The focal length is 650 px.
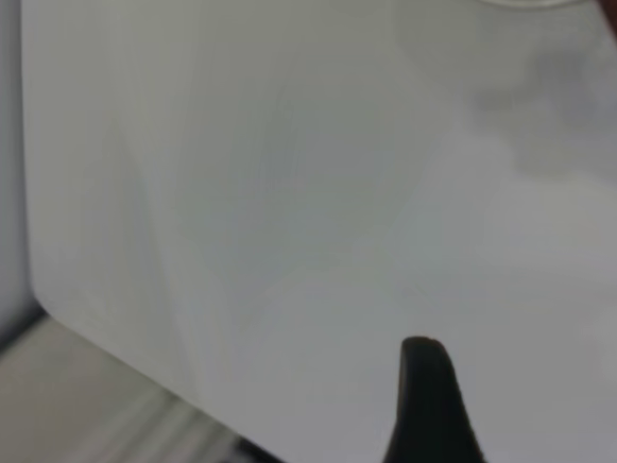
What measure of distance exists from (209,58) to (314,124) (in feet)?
0.228

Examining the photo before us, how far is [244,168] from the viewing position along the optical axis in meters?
0.380

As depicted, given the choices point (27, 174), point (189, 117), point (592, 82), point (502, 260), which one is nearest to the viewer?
point (592, 82)

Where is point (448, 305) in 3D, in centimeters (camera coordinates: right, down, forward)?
(7.7, 4.1, 35.8)

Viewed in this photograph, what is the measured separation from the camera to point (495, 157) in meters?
0.309

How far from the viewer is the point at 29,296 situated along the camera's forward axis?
1.968 ft

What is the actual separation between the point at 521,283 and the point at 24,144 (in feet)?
1.148

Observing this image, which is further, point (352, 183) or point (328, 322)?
point (328, 322)

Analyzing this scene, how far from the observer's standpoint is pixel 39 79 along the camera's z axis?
0.428 metres

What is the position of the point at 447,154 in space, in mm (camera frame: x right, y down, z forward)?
(68, -38, 319)

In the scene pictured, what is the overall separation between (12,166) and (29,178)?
0.088 ft

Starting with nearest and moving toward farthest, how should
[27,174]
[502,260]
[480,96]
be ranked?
[480,96] < [502,260] < [27,174]

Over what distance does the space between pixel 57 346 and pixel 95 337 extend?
0.085 metres

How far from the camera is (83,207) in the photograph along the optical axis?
0.462m

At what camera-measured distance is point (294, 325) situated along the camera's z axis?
42.0 cm

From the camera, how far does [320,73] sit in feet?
1.088

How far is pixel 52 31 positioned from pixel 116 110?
6.1cm

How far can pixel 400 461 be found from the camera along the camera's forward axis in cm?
8.7

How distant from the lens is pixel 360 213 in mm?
357

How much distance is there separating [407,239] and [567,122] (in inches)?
4.01

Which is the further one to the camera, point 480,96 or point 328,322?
point 328,322

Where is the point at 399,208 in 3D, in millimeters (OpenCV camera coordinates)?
(48, -12, 345)
